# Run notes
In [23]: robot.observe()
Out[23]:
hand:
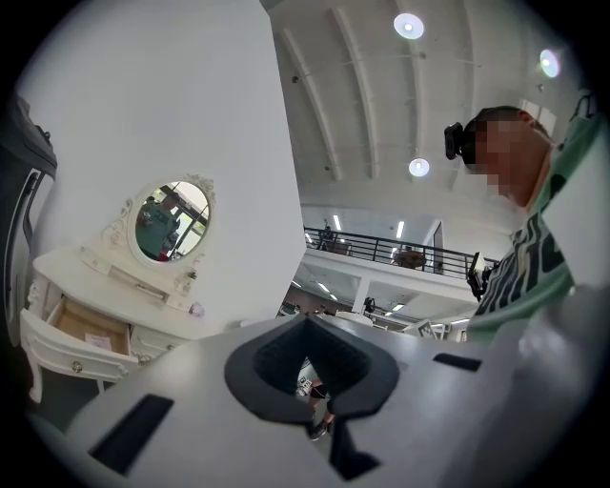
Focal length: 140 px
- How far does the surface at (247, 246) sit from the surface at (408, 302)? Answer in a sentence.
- I get 4.63 meters.
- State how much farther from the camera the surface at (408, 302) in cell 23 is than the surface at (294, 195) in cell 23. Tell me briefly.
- by 1.71 meters
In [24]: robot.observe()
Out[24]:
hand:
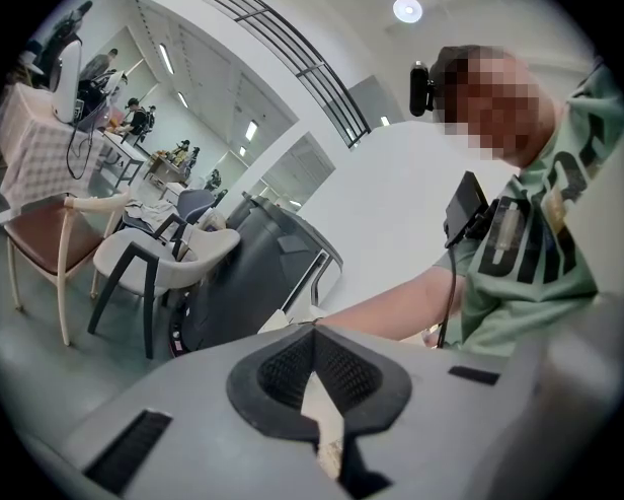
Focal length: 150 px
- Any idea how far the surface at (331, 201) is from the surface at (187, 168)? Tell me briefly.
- 5.20 meters
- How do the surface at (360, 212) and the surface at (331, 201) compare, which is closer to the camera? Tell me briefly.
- The surface at (360, 212), I think.
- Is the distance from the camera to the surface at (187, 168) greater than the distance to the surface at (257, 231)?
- Yes
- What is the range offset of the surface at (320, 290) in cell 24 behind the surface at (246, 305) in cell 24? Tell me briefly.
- 0.25 meters behind.
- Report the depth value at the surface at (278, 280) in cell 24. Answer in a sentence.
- Its depth is about 0.73 meters.
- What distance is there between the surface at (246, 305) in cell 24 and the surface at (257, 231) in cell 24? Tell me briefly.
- Roughly 0.37 meters.
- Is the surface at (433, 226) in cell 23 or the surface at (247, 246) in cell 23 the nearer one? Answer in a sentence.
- The surface at (247, 246) in cell 23 is in front.
